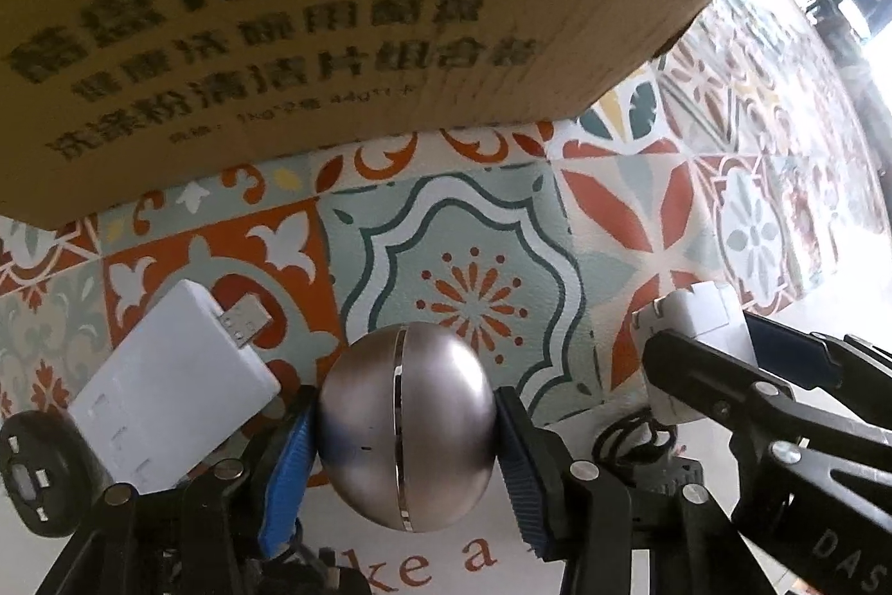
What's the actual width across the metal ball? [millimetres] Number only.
47
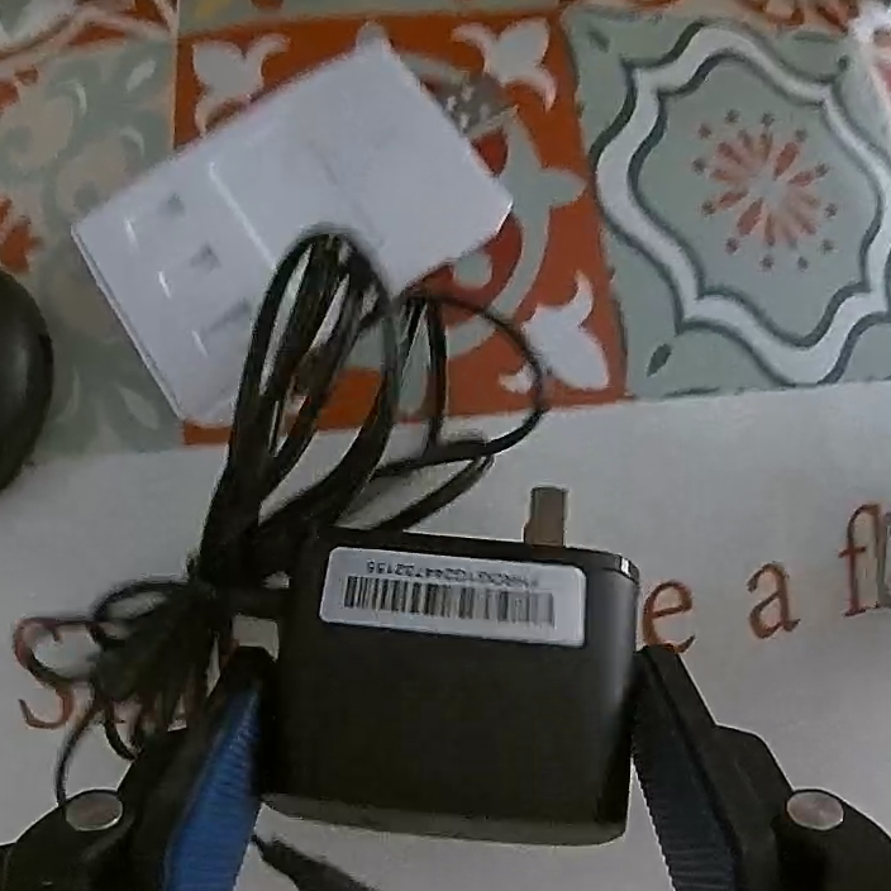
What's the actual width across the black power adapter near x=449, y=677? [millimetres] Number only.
49
